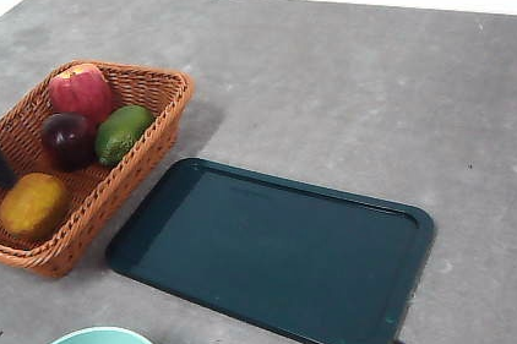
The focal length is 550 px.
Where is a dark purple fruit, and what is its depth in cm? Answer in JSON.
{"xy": [67, 136], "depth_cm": 57.6}
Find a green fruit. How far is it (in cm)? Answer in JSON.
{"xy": [123, 134], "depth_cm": 56.7}
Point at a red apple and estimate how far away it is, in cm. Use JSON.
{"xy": [82, 91], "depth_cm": 60.9}
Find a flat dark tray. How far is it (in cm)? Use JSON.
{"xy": [270, 254], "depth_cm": 48.9}
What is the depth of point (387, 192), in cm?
51.6
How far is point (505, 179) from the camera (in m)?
0.500
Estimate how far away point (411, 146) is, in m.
0.552
